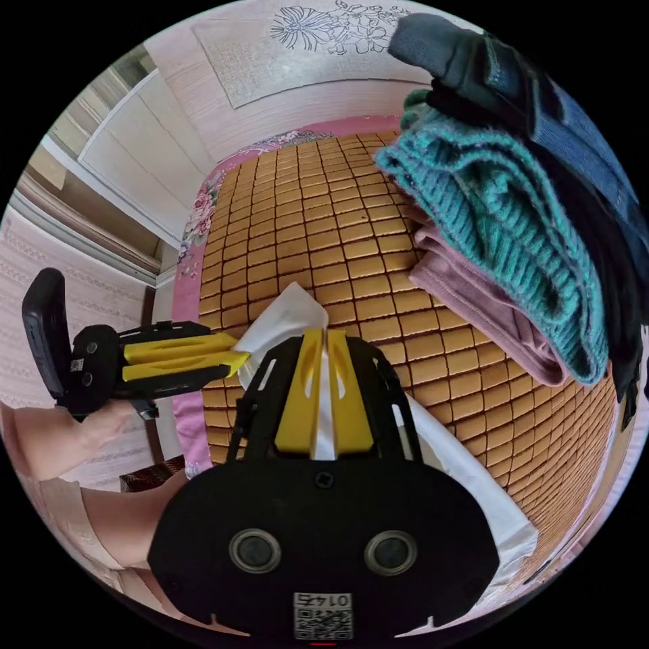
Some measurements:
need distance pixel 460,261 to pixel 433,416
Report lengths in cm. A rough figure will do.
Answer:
They're about 15 cm apart.
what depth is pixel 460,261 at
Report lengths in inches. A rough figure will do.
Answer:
Somewhere near 6 in.
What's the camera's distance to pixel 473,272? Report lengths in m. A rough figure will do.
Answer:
The camera is 0.15 m from pixel 473,272.
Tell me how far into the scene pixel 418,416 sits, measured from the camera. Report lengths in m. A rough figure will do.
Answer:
The depth is 0.15 m.
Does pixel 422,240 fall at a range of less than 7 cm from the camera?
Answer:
no
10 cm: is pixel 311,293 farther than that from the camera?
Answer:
yes
